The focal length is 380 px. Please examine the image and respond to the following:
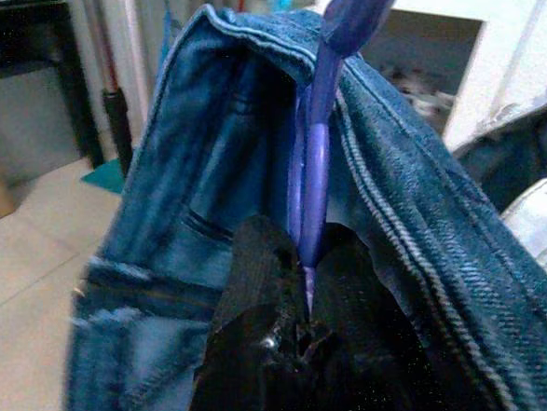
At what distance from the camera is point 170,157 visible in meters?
0.138

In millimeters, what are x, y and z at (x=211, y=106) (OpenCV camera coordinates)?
(-22, -36, 135)

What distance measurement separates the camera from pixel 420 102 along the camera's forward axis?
0.750m

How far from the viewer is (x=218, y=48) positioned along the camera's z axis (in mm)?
117

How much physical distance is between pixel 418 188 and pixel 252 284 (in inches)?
1.57

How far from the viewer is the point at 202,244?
0.503 ft

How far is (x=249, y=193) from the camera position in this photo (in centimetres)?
15.3

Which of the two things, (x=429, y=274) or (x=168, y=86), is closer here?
(x=429, y=274)

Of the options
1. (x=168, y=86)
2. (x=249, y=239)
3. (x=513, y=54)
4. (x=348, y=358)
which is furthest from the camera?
(x=513, y=54)

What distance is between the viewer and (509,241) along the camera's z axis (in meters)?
0.075

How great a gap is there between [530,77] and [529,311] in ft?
2.109

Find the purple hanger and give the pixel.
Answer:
(311,154)

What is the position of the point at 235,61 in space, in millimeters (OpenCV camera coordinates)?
(-13, -48, 125)

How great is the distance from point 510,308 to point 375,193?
0.103ft

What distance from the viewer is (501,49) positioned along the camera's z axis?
1.861 ft

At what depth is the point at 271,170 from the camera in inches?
5.97

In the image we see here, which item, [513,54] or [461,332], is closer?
[461,332]
